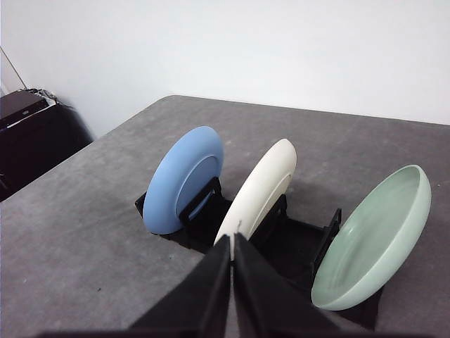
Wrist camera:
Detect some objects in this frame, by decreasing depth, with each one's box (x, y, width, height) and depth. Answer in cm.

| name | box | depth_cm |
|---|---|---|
| black box | [0, 91, 49, 37] | 158.7 |
| blue plate | [143, 126, 81, 108] | 48.3 |
| white plate | [311, 165, 120, 146] | 40.7 |
| white plate | [214, 139, 83, 118] | 37.1 |

